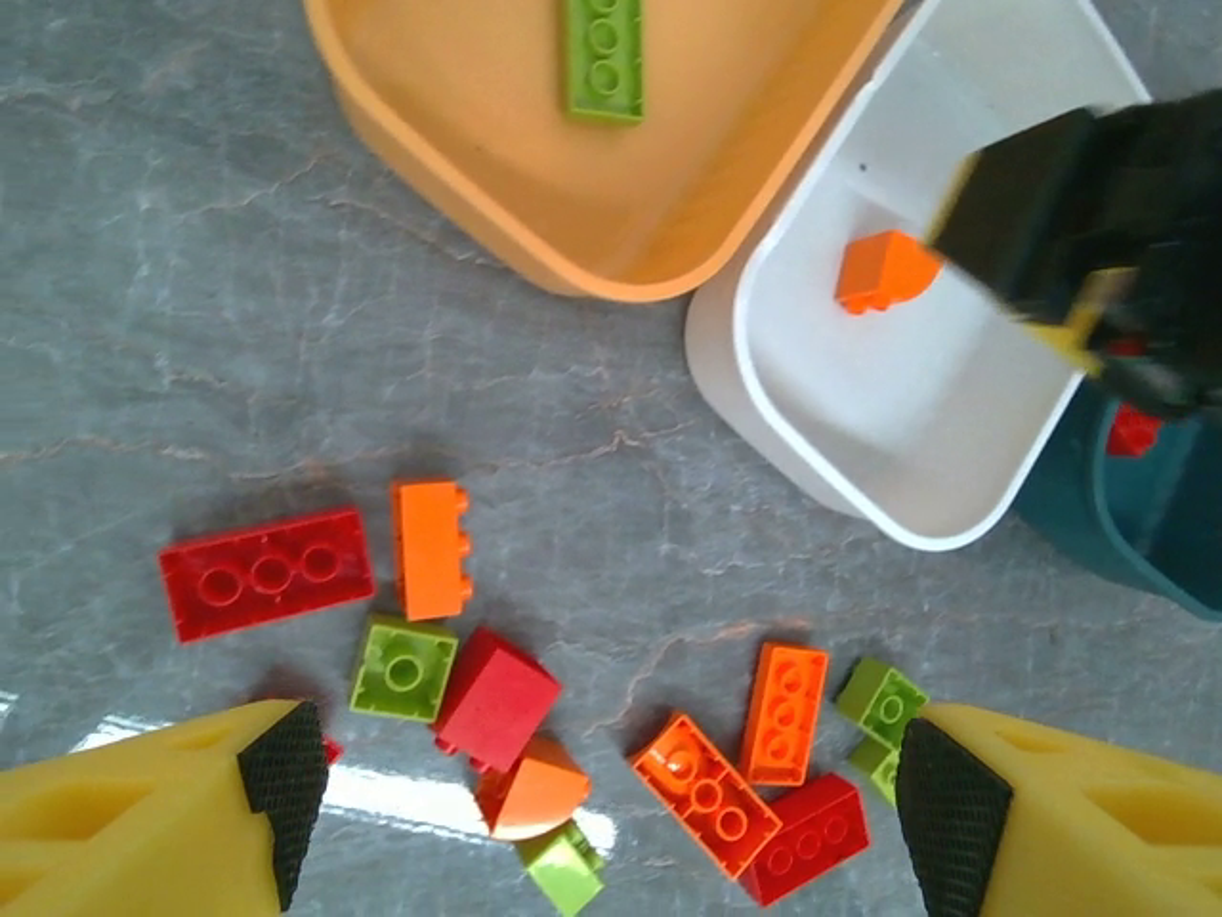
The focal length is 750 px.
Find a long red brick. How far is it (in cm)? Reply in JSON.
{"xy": [264, 574], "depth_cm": 25.4}
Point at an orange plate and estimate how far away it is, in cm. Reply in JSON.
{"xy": [709, 795], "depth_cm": 32.1}
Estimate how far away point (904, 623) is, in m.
0.39
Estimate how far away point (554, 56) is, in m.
0.30
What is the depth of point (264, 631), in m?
0.27
